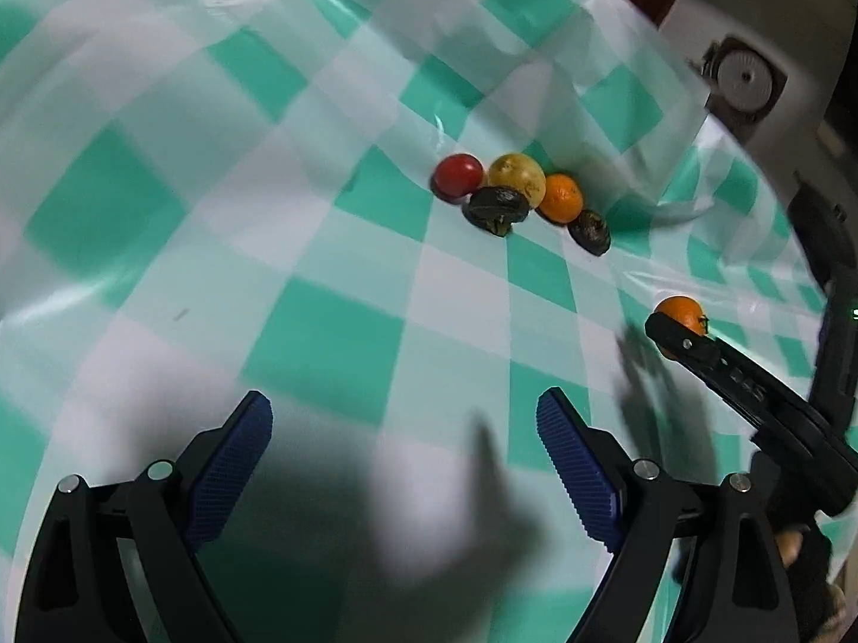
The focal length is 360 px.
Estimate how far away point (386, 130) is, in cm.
22.0
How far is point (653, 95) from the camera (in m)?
0.197
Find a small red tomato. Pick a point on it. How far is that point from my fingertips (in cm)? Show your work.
Where the fingertips would meet: pixel (405, 393), depth ≈ 13.1 cm
Small red tomato: pixel (458, 175), depth ≈ 22.5 cm
Ahead = object depth - fingertip depth = 22.5 - 13.1 = 9.4 cm
Right of the fingertips ≈ 3.4 cm
Down from the fingertips ≈ -11.4 cm
Distance = √(ahead² + right² + down²) = √(9.4² + 3.4² + (-11.4)²) = 15.2 cm
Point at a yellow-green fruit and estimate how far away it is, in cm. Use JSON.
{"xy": [515, 170], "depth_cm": 24.1}
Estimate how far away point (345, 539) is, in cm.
10.0
